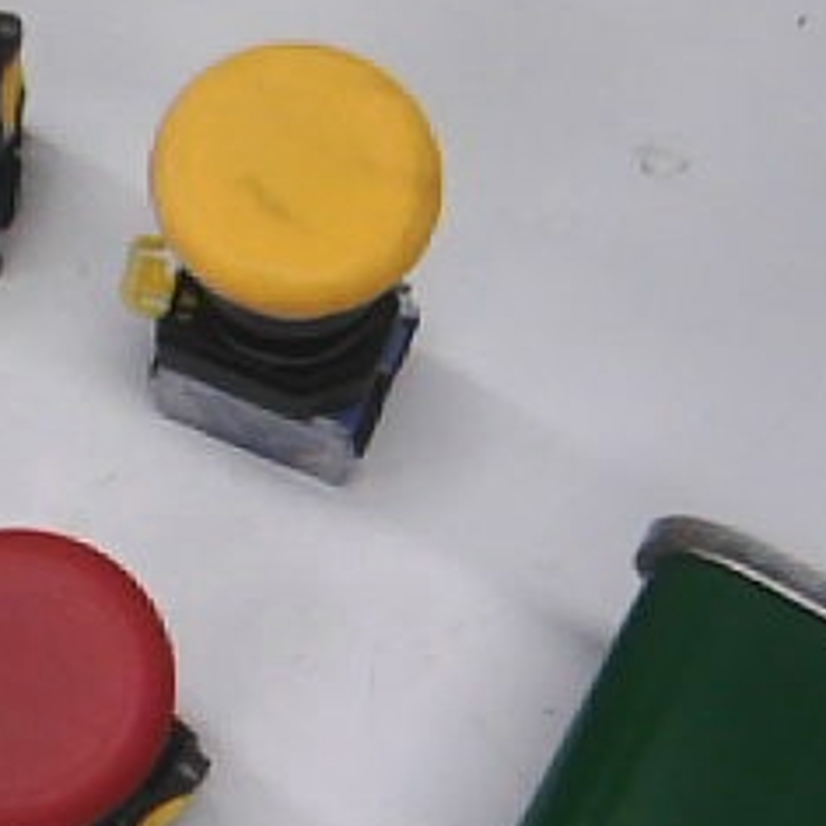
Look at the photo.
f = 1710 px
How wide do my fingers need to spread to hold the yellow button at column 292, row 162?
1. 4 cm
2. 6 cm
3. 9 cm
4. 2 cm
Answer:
1.
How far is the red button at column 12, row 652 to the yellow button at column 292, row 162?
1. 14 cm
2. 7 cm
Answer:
2.
